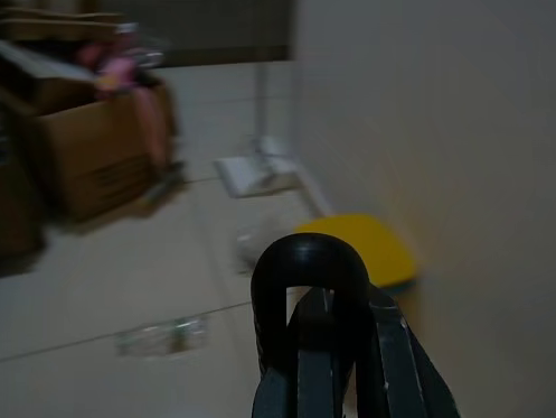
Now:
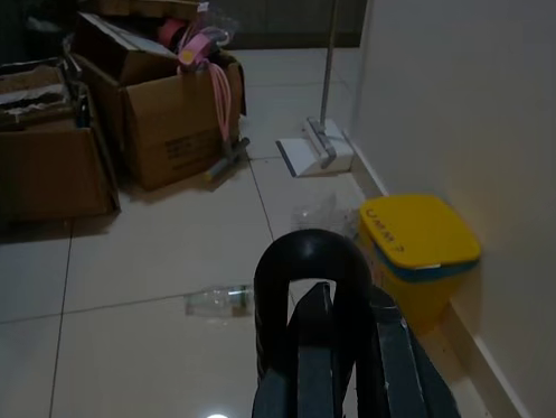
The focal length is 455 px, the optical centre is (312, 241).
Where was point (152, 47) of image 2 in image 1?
[70, 73]
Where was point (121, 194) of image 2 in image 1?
[47, 228]
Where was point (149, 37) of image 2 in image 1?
[68, 61]
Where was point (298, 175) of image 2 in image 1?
[238, 196]
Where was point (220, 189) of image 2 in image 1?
[158, 215]
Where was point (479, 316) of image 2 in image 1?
[421, 333]
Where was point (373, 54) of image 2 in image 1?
[304, 71]
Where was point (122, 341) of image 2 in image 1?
[50, 389]
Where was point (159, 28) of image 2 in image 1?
[78, 52]
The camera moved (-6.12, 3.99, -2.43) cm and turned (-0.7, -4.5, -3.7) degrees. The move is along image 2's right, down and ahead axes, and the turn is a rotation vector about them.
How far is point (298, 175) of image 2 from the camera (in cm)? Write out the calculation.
Same point in image 1: (238, 196)
Lens distortion: small
Corrected for the turn = (238, 196) rotated by (0.7, 4.5, 3.7) degrees = (277, 187)
Disparity in x = 277 - 298 = -21 px
Pixels from centre = 277 - 312 = -35 px
Depth = (focal length * move right - pixels from centre * move ahead) / disparity = (455 * (-6.12) - (-35) * (-2.43)) / (-21) = (-2784.6 - 85.05) / (-21) = -2869.65 / (-21) = 136.7 cm
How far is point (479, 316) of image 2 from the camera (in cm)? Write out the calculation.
Same point in image 1: (421, 333)
Lens distortion: small
Corrected for the turn = (421, 333) rotated by (0.7, 4.5, 3.7) degrees = (453, 337)
Disparity in x = 453 - 479 = -26 px
Pixels from centre = 453 - 312 = 141 px
Depth = (focal length * move right - pixels from centre * move ahead) / disparity = (455 * (-6.12) - 141 * (-2.43)) / (-26) = (-2784.6 - (-342.63)) / (-26) = -2441.97 / (-26) = 93.9 cm
